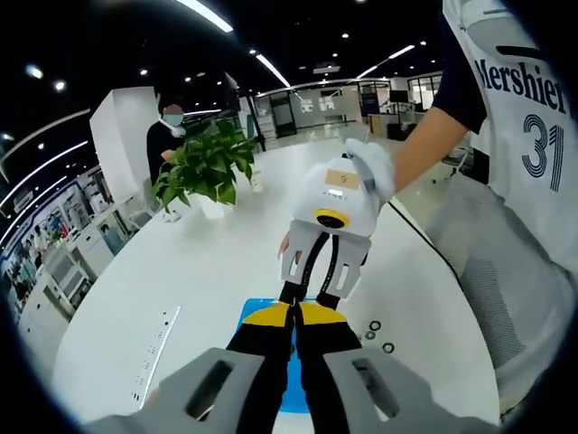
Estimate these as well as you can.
Which is farther away in this picture, the point at column 232, row 186 or the point at column 139, row 175?
It would be the point at column 139, row 175.
What's the camera's distance to the point at column 150, row 208 (metres)? A rough figure will do.
About 1.9 meters from the camera.
depth of the point at column 293, row 97
Answer in metres. A rough figure will do.
It's 5.4 meters away.
How far is the point at column 442, row 171 from where the picture was taken (metres)? A rough figure will do.
Depth: 2.4 meters.
